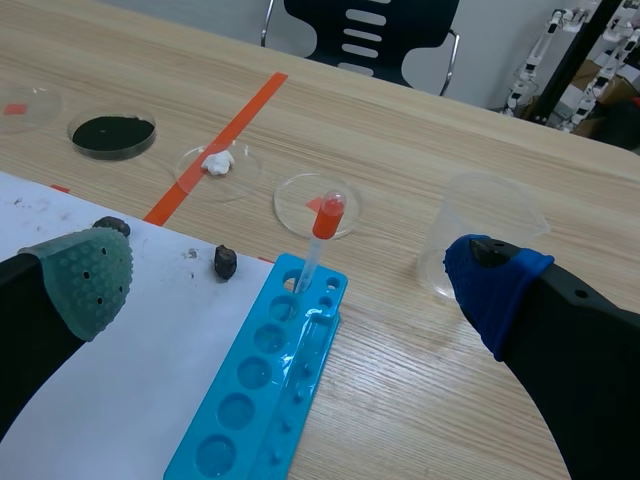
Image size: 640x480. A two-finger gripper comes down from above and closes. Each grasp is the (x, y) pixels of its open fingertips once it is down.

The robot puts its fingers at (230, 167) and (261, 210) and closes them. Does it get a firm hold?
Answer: No

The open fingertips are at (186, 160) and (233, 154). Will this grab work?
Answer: No

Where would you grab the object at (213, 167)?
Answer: [[194, 172], [242, 165]]

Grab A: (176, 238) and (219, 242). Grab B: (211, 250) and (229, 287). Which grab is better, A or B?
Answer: B

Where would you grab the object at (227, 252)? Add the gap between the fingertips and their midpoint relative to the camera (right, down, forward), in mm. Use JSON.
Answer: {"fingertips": [[203, 265], [248, 269]], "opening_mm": 38, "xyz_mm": [-86, 25, 336]}

